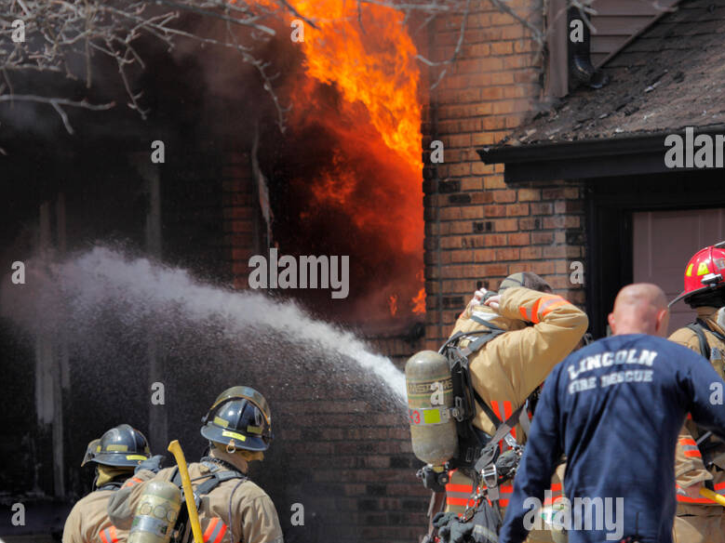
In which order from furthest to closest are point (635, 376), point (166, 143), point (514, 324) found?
point (166, 143) → point (514, 324) → point (635, 376)

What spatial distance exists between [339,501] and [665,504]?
12247 mm

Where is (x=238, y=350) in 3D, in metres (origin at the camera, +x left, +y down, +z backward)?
(1.00, 0.64, -24.01)

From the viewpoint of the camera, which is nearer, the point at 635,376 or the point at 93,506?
the point at 635,376

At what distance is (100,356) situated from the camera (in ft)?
84.7

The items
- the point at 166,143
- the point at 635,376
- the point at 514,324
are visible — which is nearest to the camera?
the point at 635,376

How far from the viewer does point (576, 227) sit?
793 inches

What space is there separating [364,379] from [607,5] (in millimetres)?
3780

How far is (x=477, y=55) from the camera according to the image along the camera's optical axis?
2095 cm

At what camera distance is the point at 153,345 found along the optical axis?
82.4ft

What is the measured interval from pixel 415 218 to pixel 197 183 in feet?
7.92

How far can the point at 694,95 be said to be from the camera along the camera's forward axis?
19258 mm

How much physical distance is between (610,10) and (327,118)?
3.04 meters

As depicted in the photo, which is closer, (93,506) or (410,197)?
(93,506)

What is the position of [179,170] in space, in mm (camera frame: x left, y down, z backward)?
(1535, -846, -24895)

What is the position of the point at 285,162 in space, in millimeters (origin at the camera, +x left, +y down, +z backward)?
(613, -868, -23618)

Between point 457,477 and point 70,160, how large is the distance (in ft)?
45.6

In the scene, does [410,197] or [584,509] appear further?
[410,197]

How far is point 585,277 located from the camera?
791 inches

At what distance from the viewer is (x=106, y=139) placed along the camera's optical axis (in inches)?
1007

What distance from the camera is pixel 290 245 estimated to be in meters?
23.7

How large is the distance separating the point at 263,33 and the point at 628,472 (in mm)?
13541

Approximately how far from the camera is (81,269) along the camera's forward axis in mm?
25863
